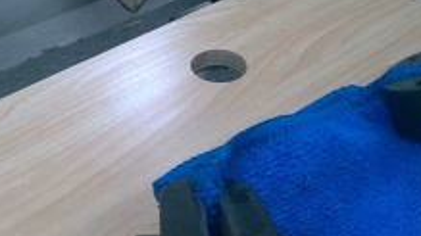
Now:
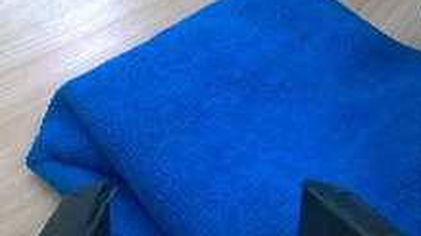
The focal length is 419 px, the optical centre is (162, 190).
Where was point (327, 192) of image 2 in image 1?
on the gripper
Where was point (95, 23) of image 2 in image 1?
out of view
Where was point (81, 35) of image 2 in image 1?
out of view
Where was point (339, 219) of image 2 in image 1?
on the gripper
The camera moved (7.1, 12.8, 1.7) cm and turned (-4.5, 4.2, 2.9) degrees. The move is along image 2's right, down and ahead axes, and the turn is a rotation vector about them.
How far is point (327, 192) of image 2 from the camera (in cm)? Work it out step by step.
In image 1: it moves with the camera, so can't triangulate
Estimated depth ≈ 9.2 cm
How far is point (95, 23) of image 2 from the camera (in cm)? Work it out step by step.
In image 1: out of view, so can't triangulate
Estimated depth ≈ 22.2 cm
